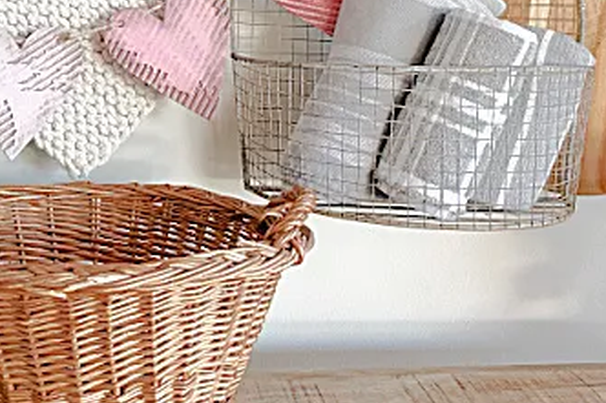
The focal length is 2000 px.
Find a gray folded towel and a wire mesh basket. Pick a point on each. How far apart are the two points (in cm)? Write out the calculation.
Gray folded towel: at (373, 70), depth ≈ 175.7 cm
Wire mesh basket: at (422, 72), depth ≈ 174.6 cm
Gap across the image ≈ 4.1 cm
Depth gap = 175.7 - 174.6 = 1.1 cm
Distance = √(gap across the image² + depth gap²) = √(4.1² + 1.1²) = 4.2 cm
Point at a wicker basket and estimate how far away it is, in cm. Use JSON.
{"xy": [88, 303], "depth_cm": 159.3}
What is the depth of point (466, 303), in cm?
198.0
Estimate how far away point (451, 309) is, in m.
1.980
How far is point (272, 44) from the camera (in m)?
1.937
